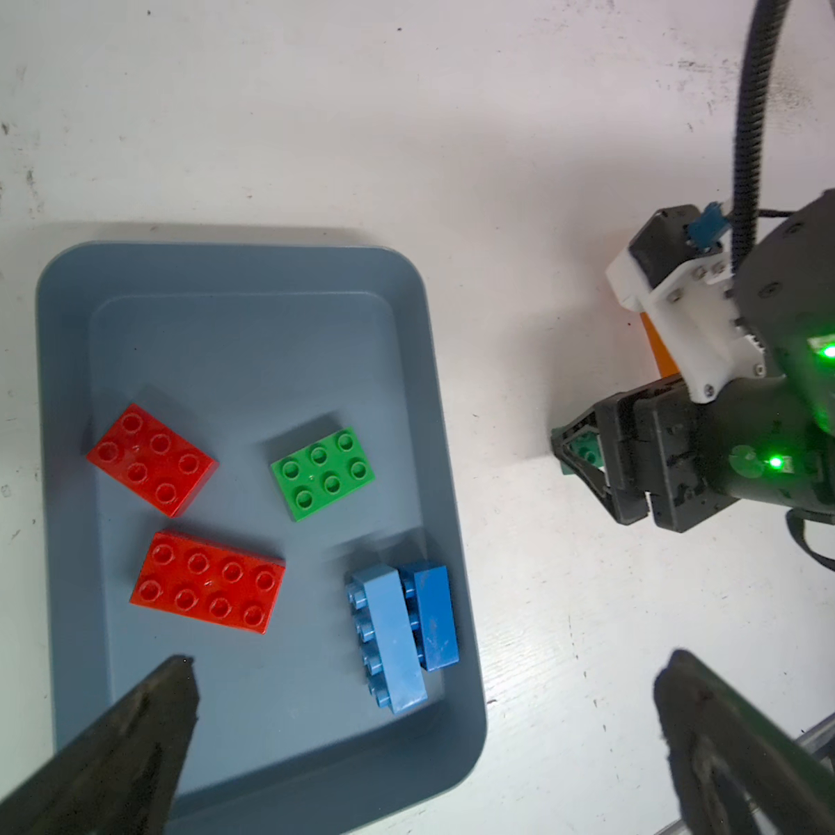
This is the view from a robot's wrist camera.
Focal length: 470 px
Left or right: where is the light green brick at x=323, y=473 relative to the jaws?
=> Left, judging by the image.
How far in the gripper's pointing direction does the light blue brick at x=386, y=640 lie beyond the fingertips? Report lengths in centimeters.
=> 10.1 cm forward.
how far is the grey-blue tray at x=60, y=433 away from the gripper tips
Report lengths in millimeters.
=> I estimate 207 mm.
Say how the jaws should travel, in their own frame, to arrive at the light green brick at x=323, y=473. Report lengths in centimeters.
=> Shift 5.8 cm to the left, 5.4 cm down and 14.9 cm forward.
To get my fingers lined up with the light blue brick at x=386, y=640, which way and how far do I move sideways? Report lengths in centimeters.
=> Maybe 2.3 cm to the left.
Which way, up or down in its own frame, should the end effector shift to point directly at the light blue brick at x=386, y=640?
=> To aim directly at the light blue brick at x=386, y=640, the end effector must shift, in its own frame, down.
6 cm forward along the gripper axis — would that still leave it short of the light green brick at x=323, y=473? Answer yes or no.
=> yes
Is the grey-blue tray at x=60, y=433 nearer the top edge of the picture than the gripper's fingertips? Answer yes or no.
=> Yes.
